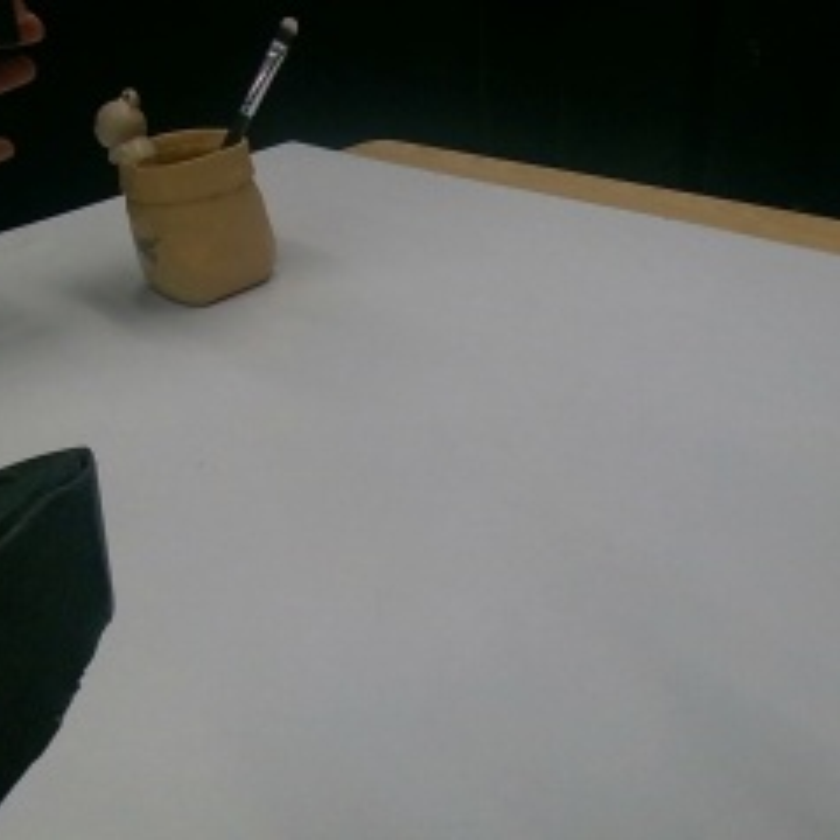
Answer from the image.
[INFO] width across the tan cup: 2.7 in
